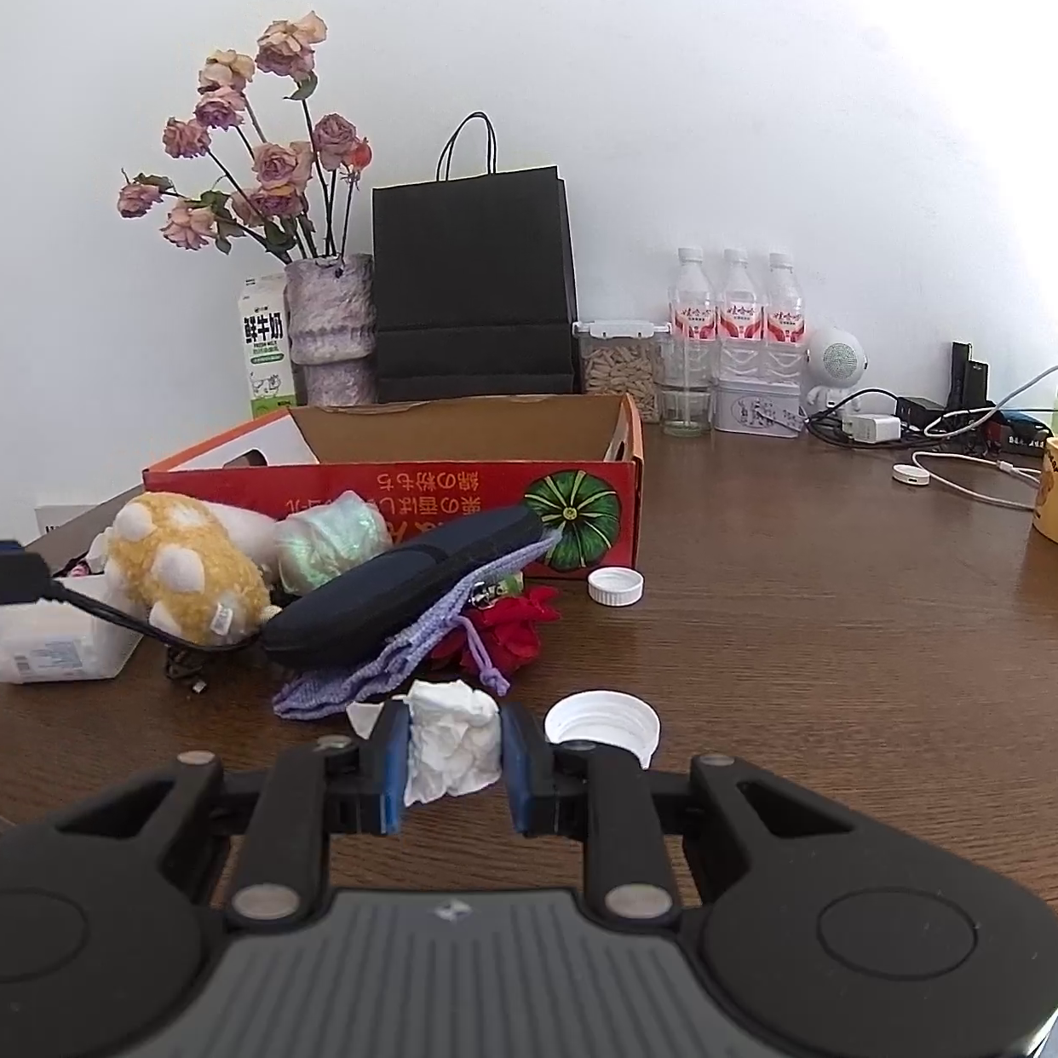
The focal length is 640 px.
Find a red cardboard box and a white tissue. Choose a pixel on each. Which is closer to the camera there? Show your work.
Red cardboard box: at (418, 475), depth ≈ 35.2 cm
White tissue: at (456, 721), depth ≈ 13.4 cm
Depths: 13.4 < 35.2
Answer: white tissue
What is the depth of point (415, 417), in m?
0.57
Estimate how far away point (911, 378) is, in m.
0.70
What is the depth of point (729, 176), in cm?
67.1
